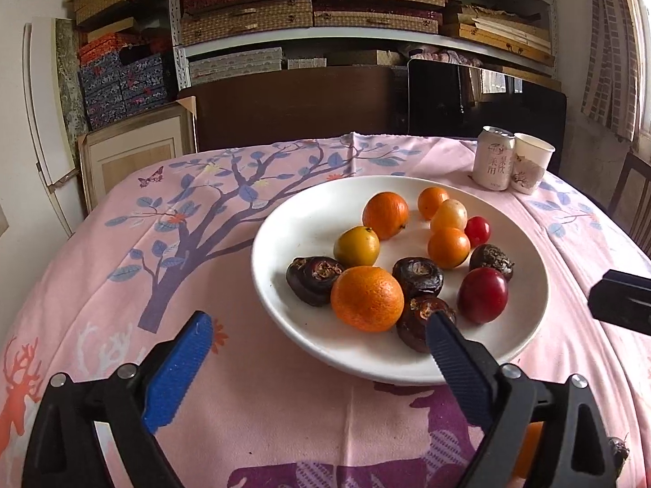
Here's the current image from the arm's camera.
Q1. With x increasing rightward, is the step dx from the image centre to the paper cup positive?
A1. Yes

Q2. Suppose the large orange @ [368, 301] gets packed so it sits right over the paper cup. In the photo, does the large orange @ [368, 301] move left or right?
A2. Right

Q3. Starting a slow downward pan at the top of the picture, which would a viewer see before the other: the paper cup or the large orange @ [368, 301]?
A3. The paper cup

